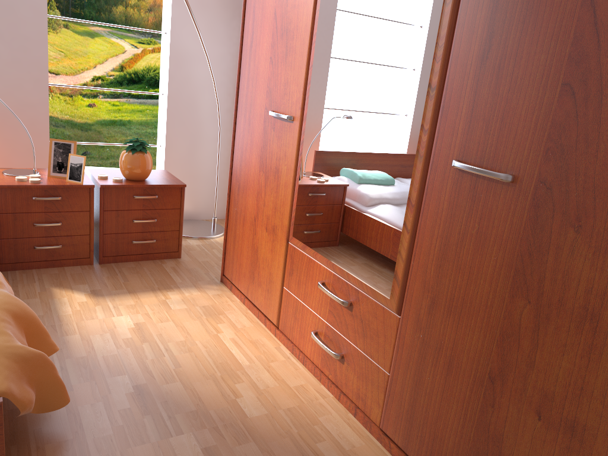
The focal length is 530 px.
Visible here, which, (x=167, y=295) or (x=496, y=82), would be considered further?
(x=167, y=295)

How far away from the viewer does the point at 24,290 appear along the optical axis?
2359mm

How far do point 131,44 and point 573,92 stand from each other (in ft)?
15.1

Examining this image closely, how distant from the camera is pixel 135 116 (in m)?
5.07

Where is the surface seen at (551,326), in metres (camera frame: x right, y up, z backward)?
(0.53, -0.21, -1.12)

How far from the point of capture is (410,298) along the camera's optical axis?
59.0 inches

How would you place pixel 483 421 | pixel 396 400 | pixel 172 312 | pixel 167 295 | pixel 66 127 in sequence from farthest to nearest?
pixel 66 127 → pixel 167 295 → pixel 172 312 → pixel 396 400 → pixel 483 421

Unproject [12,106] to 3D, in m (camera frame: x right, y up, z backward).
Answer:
(-1.62, 0.68, -2.93)

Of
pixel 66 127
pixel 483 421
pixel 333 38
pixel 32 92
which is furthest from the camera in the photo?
pixel 66 127

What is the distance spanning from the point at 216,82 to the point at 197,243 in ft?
3.56

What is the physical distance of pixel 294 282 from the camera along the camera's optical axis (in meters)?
2.08

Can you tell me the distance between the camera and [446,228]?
4.49 ft

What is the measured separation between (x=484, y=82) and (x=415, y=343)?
2.37 ft

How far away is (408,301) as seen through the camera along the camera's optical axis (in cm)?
151

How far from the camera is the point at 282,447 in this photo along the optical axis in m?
1.57

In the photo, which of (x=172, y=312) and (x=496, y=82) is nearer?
(x=496, y=82)

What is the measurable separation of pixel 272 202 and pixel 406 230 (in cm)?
82

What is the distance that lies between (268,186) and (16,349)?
115cm

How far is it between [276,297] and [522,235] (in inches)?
48.1

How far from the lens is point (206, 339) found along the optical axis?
2135 mm

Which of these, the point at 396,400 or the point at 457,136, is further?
the point at 396,400

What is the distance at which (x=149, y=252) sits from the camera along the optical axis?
2860 millimetres

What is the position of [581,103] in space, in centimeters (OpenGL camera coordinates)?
(55, 25, -105)
